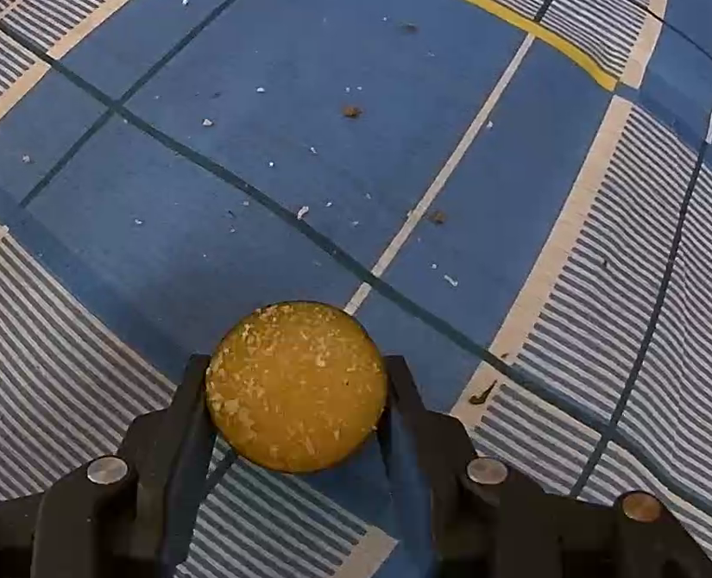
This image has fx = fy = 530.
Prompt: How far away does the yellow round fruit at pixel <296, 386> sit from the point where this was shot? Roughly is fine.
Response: 10 cm.

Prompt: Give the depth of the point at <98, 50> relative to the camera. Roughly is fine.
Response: 15 cm.

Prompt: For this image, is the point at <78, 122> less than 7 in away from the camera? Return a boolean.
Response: True

